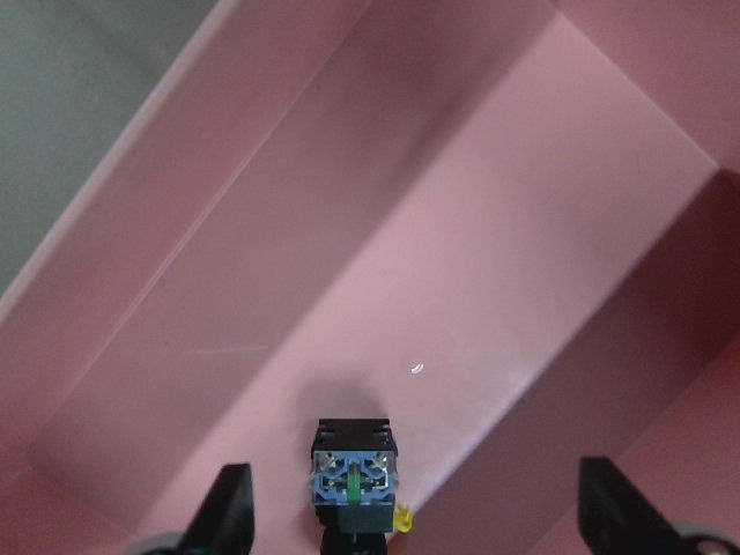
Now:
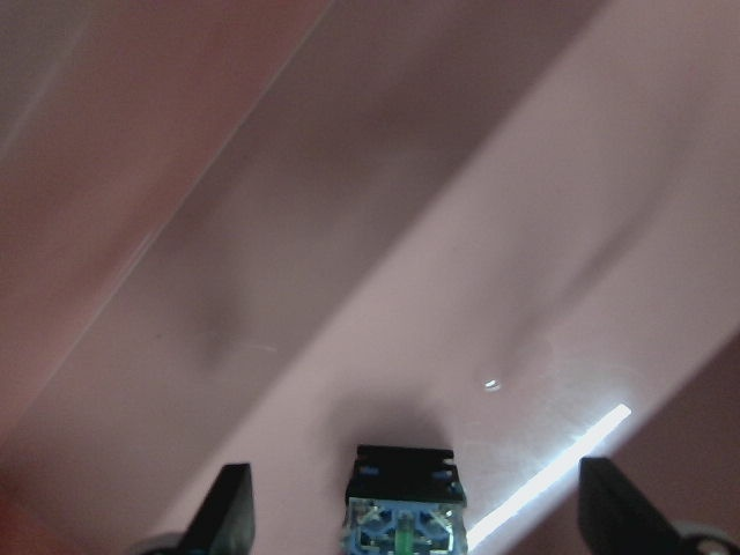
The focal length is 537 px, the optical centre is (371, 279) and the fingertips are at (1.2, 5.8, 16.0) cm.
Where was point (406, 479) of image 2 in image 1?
[354, 438]
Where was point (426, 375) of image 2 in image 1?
[367, 363]
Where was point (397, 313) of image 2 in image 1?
[345, 319]
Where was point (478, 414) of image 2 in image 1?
[406, 391]
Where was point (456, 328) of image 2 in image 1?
[388, 329]
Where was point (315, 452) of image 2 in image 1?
[287, 423]
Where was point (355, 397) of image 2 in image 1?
[316, 381]
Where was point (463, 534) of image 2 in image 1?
[395, 474]
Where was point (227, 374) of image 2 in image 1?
[219, 369]
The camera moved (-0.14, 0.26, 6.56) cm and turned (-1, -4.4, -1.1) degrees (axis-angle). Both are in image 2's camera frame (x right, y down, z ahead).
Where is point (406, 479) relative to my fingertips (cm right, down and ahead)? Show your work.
In image 1: (354, 438)
Lens distortion: small
With the camera's turn undone = (354, 438) rotated by (1, 4.4, 1.1) degrees = (392, 428)
Parallax in y = 428 - 479 = -51 px
Pixels from centre = 428 - 279 = 149 px
Depth = (focal length * move down - pixels from centre * move ahead) / parallax = (537 * 0.26 - 149 * 6.56) / (-51) = (139.62 - 977.44) / (-51) = -837.82 / (-51) = 16.4 cm
Right of the camera = (x - centre x) * depth / focal length = (406 - 371) * 16.4 / 537 = 1.1 cm
Down from the camera = (y - centre y) * depth / focal length = (479 - 279) * 16.4 / 537 = 6.1 cm
From the fingertips = (right, down, depth) - fingertips = (1.1, 6.1, 16.4) - (1.2, 5.8, 16.0) = (-0.1, 0.3, 0.4) cm
Between the fingers? yes
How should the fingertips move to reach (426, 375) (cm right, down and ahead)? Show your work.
In image 1: (367, 363)
Lens distortion: small
With the camera's turn undone = (367, 363) rotated by (1, 4.4, 1.1) degrees = (407, 354)
Parallax in y = 354 - 375 = -21 px
Pixels from centre = 354 - 279 = 75 px
Depth = (focal length * move down - pixels from centre * move ahead) / parallax = (537 * 0.26 - 75 * 6.56) / (-21) = (139.62 - 492) / (-21) = -352.38 / (-21) = 16.8 cm
Right of the camera = (x - centre x) * depth / focal length = (426 - 371) * 16.8 / 537 = 1.7 cm
Down from the camera = (y - centre y) * depth / focal length = (375 - 279) * 16.8 / 537 = 3.0 cm
From the fingertips = (right, down, depth) - fingertips = (1.7, 3.0, 16.8) - (1.2, 5.8, 16.0) = (0.5, -2.8, 0.8) cm
Between the fingers? no
